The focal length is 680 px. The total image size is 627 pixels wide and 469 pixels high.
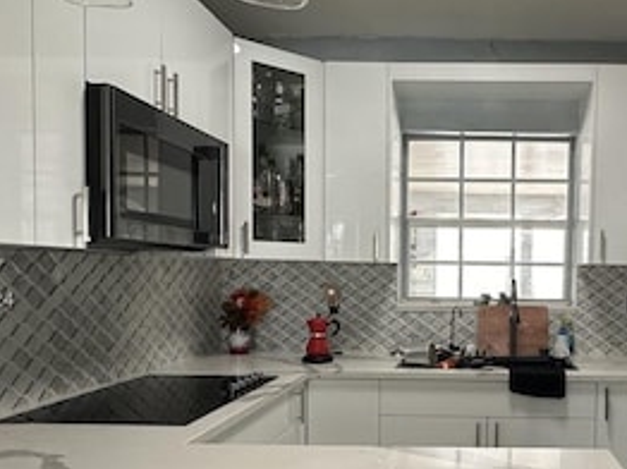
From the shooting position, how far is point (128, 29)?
2.27m

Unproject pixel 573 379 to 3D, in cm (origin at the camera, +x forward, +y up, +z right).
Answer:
(278, -63, 114)

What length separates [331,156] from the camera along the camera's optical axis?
3.39 meters

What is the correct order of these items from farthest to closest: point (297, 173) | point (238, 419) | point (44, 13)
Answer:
1. point (297, 173)
2. point (238, 419)
3. point (44, 13)

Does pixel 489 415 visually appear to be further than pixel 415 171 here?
No

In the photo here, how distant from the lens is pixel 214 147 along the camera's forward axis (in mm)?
2681

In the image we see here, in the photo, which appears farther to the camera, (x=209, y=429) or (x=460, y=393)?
(x=460, y=393)

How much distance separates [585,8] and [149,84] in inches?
77.5

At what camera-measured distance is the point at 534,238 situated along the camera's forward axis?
3579mm

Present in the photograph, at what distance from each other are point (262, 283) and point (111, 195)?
1.84 metres

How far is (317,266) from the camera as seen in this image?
12.2 ft

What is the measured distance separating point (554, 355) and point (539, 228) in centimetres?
75

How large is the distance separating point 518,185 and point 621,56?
2.80ft

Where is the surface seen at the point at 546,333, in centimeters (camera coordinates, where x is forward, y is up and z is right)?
(329, -51, 119)

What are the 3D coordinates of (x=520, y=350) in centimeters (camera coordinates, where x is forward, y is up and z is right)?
(327, -59, 105)

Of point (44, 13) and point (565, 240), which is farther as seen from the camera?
point (565, 240)

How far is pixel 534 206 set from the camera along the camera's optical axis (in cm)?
359

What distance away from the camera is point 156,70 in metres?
2.43

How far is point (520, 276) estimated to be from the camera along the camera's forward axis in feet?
11.7

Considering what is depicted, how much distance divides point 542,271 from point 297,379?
1.50m

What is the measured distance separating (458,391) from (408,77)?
1.52 m

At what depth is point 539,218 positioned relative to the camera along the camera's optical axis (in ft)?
11.7

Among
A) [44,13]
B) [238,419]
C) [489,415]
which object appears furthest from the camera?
[489,415]
